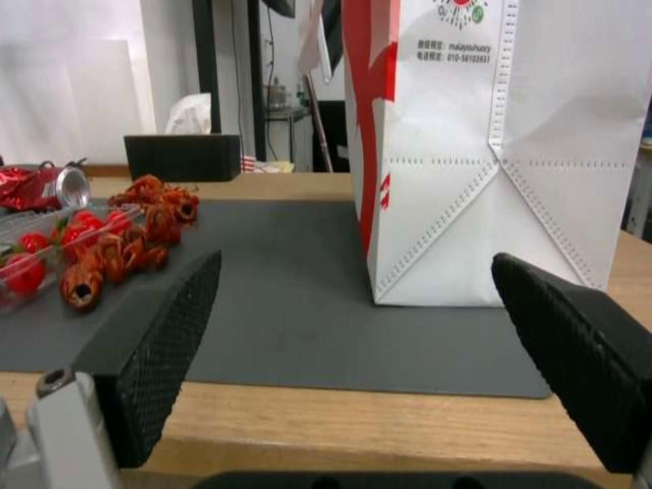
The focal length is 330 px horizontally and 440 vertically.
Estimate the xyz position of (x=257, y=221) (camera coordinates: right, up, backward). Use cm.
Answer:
(-10.3, 2.5, -48.5)

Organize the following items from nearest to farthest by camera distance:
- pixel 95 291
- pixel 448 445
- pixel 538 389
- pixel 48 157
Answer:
pixel 448 445 → pixel 538 389 → pixel 95 291 → pixel 48 157

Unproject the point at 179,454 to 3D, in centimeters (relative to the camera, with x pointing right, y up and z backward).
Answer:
(-7.8, -8.4, -17.3)

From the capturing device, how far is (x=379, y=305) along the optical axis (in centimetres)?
28.0

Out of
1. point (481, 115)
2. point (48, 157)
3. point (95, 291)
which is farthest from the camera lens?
point (48, 157)

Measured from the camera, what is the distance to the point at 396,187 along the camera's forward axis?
10.00 inches

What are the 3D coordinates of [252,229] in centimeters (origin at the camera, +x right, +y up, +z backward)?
(-10.2, 1.4, -45.1)

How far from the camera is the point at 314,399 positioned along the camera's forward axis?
7.63 inches

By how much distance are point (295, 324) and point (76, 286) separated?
0.610ft

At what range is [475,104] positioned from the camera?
0.241 meters

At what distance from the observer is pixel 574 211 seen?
0.249 m

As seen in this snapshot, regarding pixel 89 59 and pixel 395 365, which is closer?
pixel 395 365

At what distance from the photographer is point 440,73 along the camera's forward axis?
236 millimetres

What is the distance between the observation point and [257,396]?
0.645ft

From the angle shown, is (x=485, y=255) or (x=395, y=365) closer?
(x=395, y=365)

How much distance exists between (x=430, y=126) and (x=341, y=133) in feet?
8.699

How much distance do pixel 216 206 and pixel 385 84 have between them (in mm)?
397

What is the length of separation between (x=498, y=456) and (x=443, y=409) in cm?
3.3

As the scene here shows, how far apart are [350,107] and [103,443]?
33.1 centimetres

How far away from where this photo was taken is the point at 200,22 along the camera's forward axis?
2.819ft

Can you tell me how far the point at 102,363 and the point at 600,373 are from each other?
11.1 centimetres

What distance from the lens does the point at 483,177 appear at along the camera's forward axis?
25.2 cm

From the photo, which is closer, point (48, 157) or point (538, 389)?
point (538, 389)
